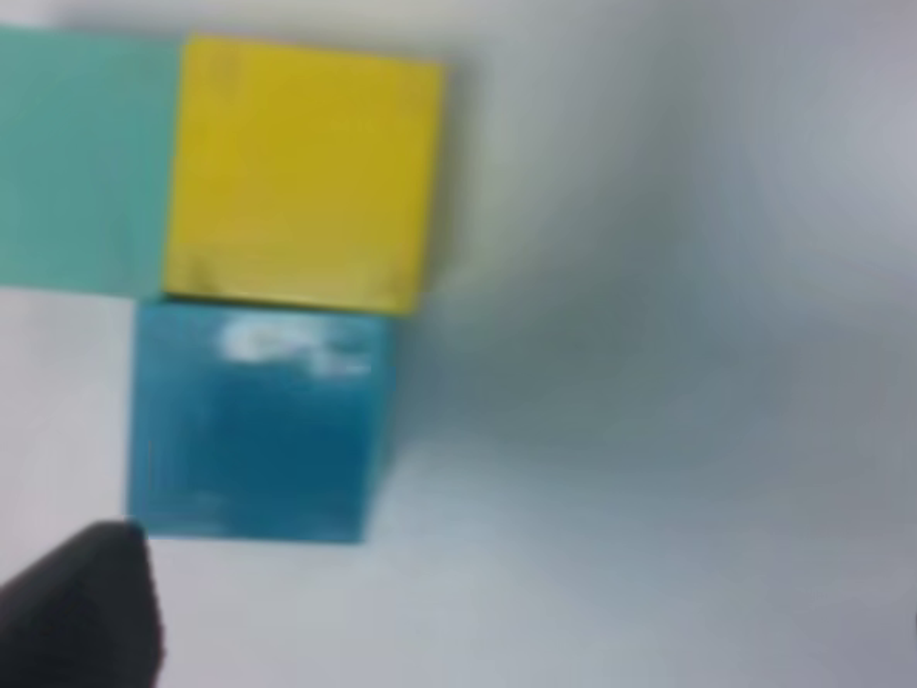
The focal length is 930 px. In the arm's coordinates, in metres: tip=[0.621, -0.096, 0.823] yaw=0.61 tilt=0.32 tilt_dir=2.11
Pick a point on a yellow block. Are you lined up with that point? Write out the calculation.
Yellow block: at (303, 161)
Going straight down, the gripper lands at: (506, 450)
Error right in the image ≈ -0.034 m
Error up in the image ≈ 0.054 m
Image right, in the arm's axes = (cos(yaw), sin(yaw)) = (cos(0.61), sin(0.61)) = (0.820, 0.573)
Image up, in the arm's axes = (-sin(yaw), cos(yaw)) = (-0.573, 0.820)
Move = error right × image right + error up × image up = -0.034 × (0.820, 0.573) + 0.054 × (-0.573, 0.820) = (-0.059, 0.025) m
Goal = tip + move = (0.621, -0.096) + (-0.059, 0.025) = (0.562, -0.071) m
Length of the move = √((-0.059)² + 0.025²) = 0.064 m
Lined up (within 0.02 m)? 0.064 ≥ 0.02, so no
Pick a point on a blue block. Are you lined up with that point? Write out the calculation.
Blue block: at (211, 395)
Going straight down, the gripper lands at: (506, 450)
Error right in the image ≈ -0.049 m
Error up in the image ≈ 0.017 m
Image right, in the arm's axes = (cos(yaw), sin(yaw)) = (cos(0.61), sin(0.61)) = (0.820, 0.573)
Image up, in the arm's axes = (-sin(yaw), cos(yaw)) = (-0.573, 0.820)
Move = error right × image right + error up × image up = -0.049 × (0.820, 0.573) + 0.017 × (-0.573, 0.820) = (-0.050, -0.014) m
Goal = tip + move = (0.621, -0.096) + (-0.050, -0.014) = (0.571, -0.110) m
Length of the move = √((-0.050)² + (-0.014)²) = 0.052 m
Lined up (within 0.02 m)? 0.052 ≥ 0.02, so no
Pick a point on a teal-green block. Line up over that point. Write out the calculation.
Teal-green block: at (87, 99)
Going straight down, the gripper lands at: (506, 450)
Error right in the image ≈ -0.067 m
Error up in the image ≈ 0.064 m
Image right, in the arm's axes = (cos(yaw), sin(yaw)) = (cos(0.61), sin(0.61)) = (0.820, 0.573)
Image up, in the arm's axes = (-sin(yaw), cos(yaw)) = (-0.573, 0.820)
Move = error right × image right + error up × image up = -0.067 × (0.820, 0.573) + 0.064 × (-0.573, 0.820) = (-0.092, 0.014) m
Goal = tip + move = (0.621, -0.096) + (-0.092, 0.014) = (0.529, -0.082) m
Length of the move = √((-0.092)² + 0.014²) = 0.093 m
Lined up to begin with (within 0.02 m)? 0.093 ≥ 0.02, so no
